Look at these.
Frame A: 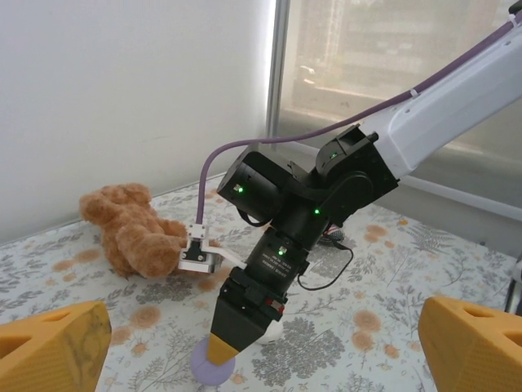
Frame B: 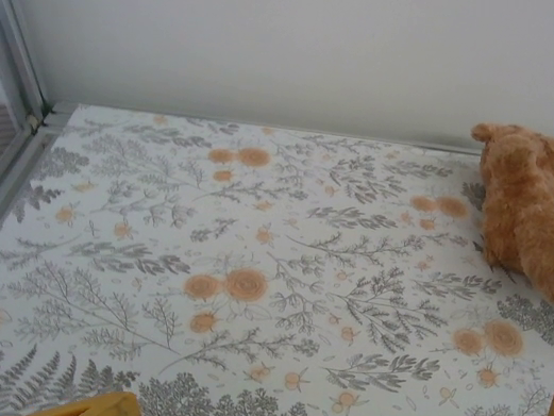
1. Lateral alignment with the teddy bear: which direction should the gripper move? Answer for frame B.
right
